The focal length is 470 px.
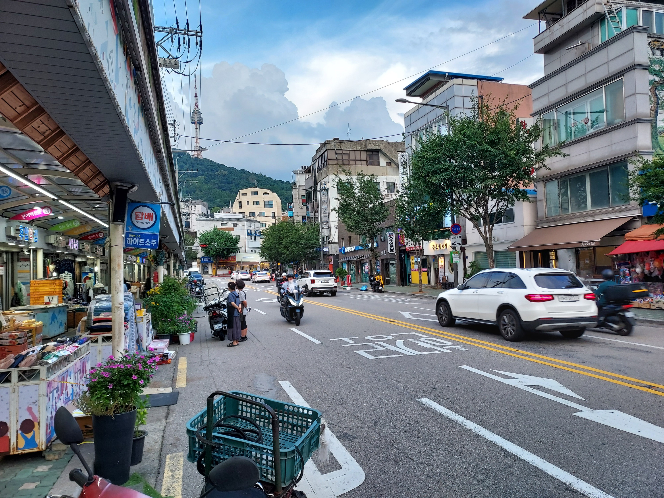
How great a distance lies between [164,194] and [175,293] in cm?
262

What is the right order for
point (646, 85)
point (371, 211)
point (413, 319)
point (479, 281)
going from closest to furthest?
point (479, 281) → point (413, 319) → point (646, 85) → point (371, 211)

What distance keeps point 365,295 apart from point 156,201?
2237 centimetres

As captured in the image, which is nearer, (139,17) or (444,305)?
(139,17)

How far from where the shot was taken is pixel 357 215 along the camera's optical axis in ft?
126

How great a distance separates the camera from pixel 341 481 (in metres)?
4.11

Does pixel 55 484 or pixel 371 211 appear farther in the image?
pixel 371 211

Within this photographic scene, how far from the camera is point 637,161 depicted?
1694 cm

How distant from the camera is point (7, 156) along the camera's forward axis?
705cm

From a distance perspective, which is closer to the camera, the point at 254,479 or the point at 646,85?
the point at 254,479

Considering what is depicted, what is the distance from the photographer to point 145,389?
7492 millimetres

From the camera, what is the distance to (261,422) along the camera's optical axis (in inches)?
144

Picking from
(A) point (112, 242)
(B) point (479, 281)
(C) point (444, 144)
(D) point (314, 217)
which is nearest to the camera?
(A) point (112, 242)

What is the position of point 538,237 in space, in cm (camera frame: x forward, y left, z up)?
(2342, -1027, 59)

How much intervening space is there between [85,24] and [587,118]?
22828 mm

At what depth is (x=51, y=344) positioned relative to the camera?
19.6 feet

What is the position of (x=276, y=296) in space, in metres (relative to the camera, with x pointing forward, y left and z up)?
(28.73, 3.37, -2.92)

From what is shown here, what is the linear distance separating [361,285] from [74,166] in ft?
135

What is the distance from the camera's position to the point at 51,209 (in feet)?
42.8

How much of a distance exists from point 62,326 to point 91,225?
5675 millimetres

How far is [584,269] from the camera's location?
21797mm

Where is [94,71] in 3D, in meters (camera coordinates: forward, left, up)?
(3.64, 1.83, 1.37)

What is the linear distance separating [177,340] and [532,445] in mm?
10033
